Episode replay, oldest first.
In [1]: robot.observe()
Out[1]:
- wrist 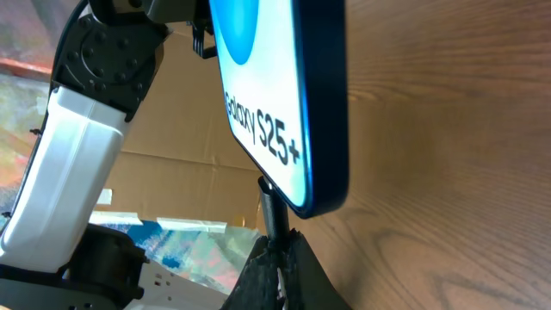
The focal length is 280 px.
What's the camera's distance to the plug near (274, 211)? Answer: 81 millimeters
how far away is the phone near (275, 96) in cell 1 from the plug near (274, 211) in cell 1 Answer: 42 millimeters
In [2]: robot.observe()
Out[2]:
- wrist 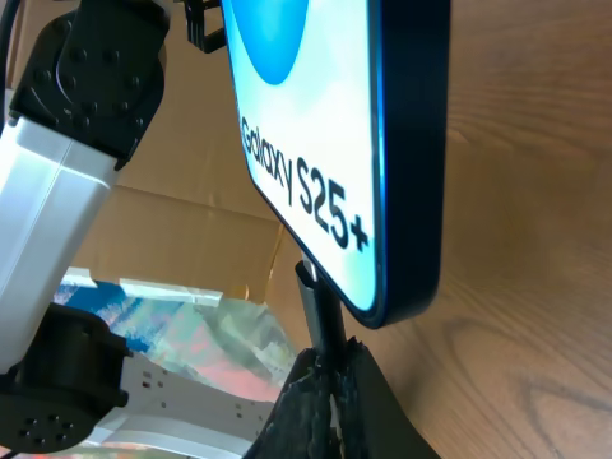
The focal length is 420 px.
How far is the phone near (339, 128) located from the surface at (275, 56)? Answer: 24 millimeters
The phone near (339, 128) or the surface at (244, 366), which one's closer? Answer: the phone near (339, 128)
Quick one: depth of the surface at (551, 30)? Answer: 421 millimeters
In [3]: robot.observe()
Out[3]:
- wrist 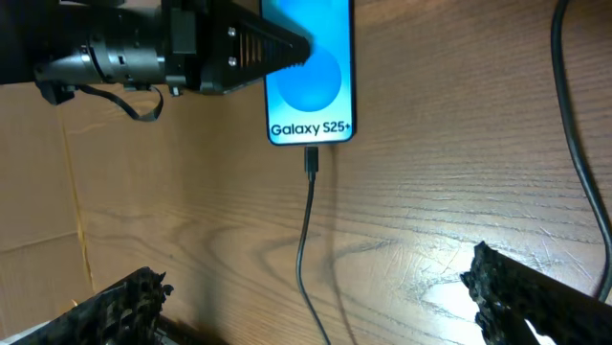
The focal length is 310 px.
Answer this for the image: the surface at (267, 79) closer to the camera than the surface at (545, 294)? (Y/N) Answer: N
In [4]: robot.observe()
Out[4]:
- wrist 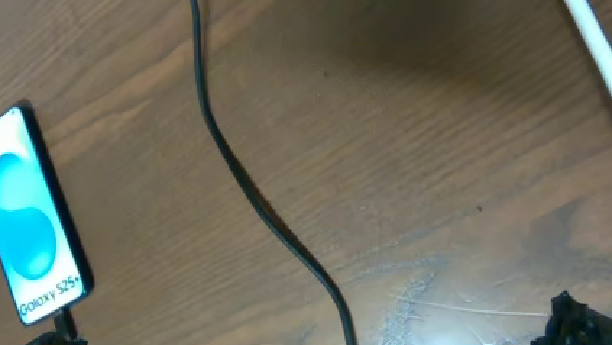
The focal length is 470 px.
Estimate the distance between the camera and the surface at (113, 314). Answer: 324 millimeters
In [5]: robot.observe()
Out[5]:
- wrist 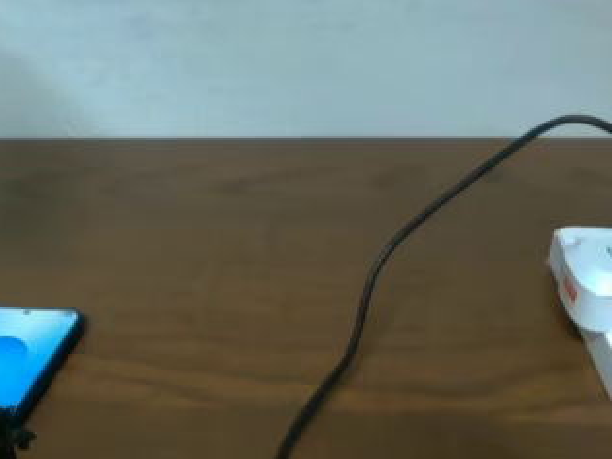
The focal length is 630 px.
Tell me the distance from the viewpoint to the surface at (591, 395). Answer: 330 millimeters
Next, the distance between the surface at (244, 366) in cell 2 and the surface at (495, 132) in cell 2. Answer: 874 millimeters
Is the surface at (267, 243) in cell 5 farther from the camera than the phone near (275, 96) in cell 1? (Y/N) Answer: Y
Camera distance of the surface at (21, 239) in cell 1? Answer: 231 millimeters
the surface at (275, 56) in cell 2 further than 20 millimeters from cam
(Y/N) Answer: Y
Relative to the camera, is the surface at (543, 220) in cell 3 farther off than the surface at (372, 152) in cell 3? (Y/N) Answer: N
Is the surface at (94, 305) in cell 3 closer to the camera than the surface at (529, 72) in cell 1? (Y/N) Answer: Y
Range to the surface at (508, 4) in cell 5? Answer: 536 millimeters
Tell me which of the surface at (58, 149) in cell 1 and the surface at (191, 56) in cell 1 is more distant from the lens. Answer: the surface at (191, 56) in cell 1
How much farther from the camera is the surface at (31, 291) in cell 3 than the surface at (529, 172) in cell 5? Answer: 201 millimeters
